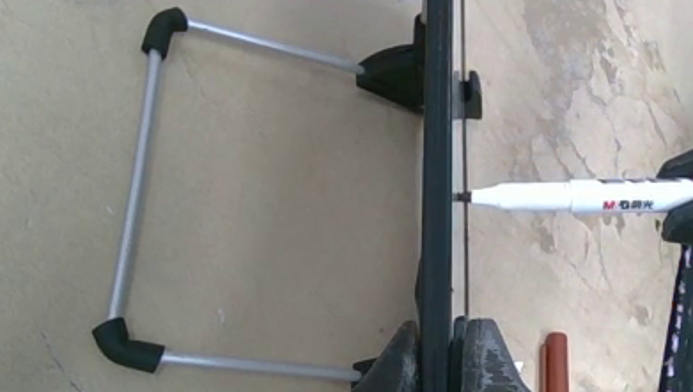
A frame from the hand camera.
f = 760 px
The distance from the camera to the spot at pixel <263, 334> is 32.2 cm.
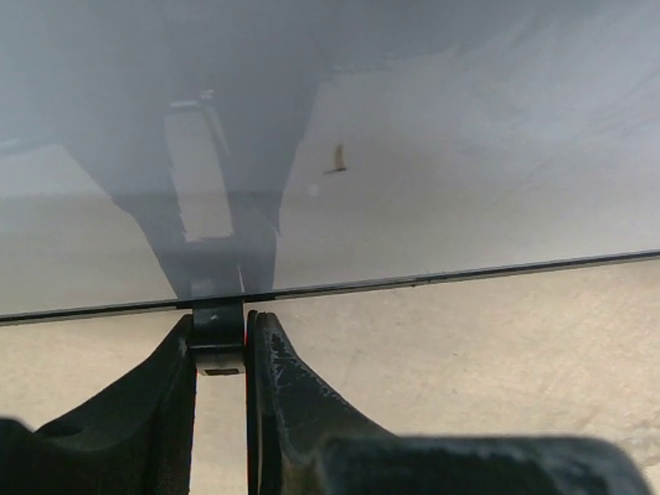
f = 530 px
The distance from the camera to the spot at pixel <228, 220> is 15.9 cm.
